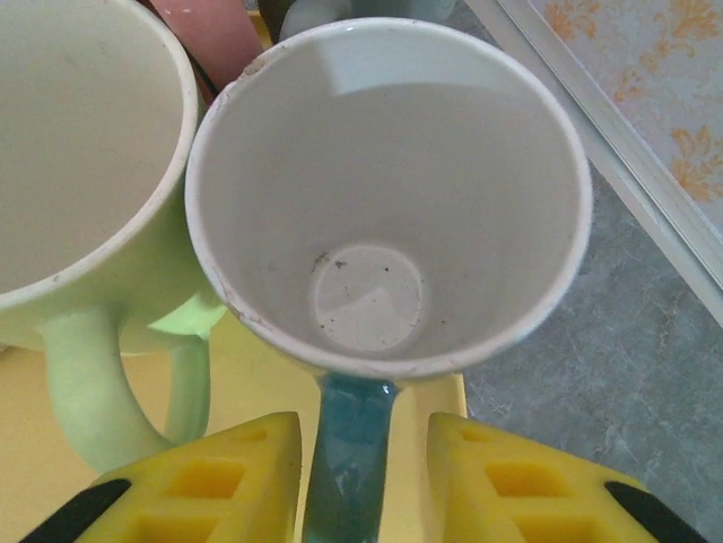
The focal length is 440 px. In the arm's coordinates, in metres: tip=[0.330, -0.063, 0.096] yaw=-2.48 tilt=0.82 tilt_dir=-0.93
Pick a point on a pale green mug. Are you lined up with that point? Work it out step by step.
Pale green mug: at (102, 276)
Where the gripper would land if lowered straight down: (367, 434)
Offset right in the image: about -0.051 m
Offset up in the image: about 0.028 m
Image right, in the arm's axes = (cos(yaw), sin(yaw)) = (cos(-2.48), sin(-2.48)) = (-0.789, -0.614)
Image up, in the arm's axes = (-sin(yaw), cos(yaw)) = (0.614, -0.789)
Move = offset right * image right + offset up * image up = -0.051 * (-0.789, -0.614) + 0.028 * (0.614, -0.789) = (0.057, 0.009) m
New position = tip + move = (0.330, -0.063) + (0.057, 0.009) = (0.387, -0.054) m
Length of the move = sqrt(0.057^2 + 0.009^2) = 0.058 m
Lined up (within 0.02 m)? 0.058 >= 0.02, so no
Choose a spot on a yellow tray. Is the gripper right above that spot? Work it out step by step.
Yellow tray: at (257, 381)
Where the gripper would land if lowered straight down: (367, 434)
Offset right in the image: about -0.042 m
Offset up in the image: about 0.020 m
Image right, in the arm's axes = (cos(yaw), sin(yaw)) = (cos(-2.48), sin(-2.48)) = (-0.789, -0.614)
Image up, in the arm's axes = (-sin(yaw), cos(yaw)) = (0.614, -0.789)
Move = offset right * image right + offset up * image up = -0.042 * (-0.789, -0.614) + 0.020 * (0.614, -0.789) = (0.045, 0.010) m
New position = tip + move = (0.330, -0.063) + (0.045, 0.010) = (0.375, -0.053) m
Length of the move = sqrt(0.045^2 + 0.010^2) = 0.046 m
Lined up (within 0.02 m)? 0.046 >= 0.02, so no
